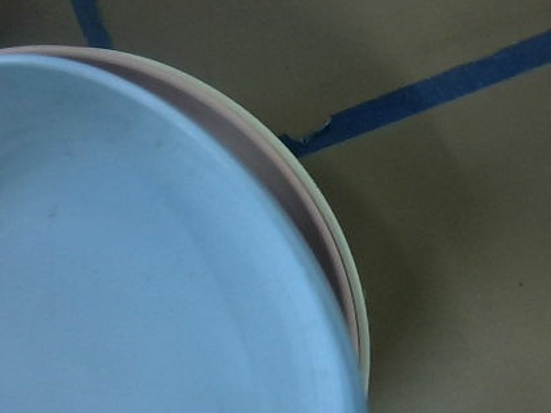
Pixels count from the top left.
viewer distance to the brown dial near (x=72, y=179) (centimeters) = Not in view
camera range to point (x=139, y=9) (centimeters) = 22.8
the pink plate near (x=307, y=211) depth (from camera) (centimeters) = 18.2
